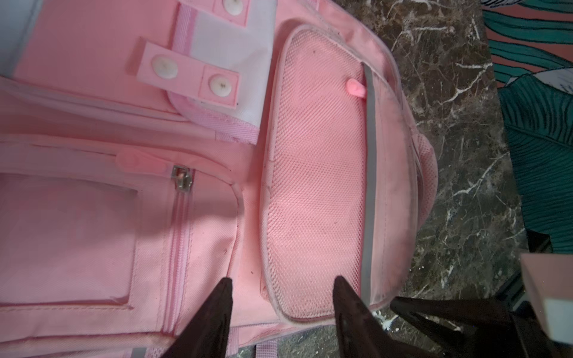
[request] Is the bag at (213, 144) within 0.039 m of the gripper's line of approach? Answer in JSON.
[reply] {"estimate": false}
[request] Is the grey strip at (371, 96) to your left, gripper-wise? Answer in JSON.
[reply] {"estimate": false}
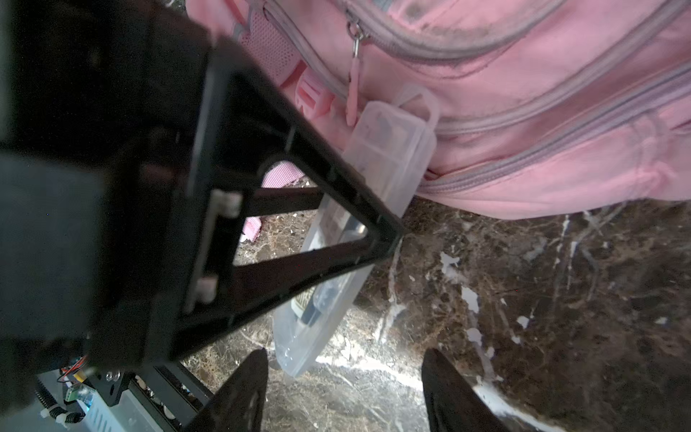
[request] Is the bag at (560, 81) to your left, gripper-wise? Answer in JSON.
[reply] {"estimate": false}
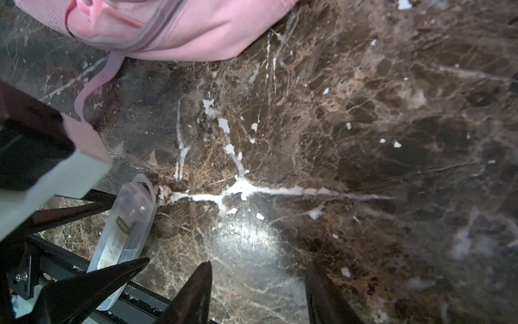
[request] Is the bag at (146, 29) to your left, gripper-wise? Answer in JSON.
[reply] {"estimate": true}
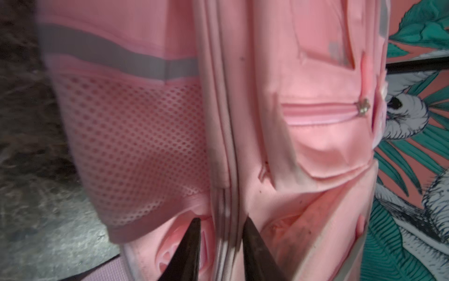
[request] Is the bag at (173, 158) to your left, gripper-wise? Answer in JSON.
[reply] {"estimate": true}
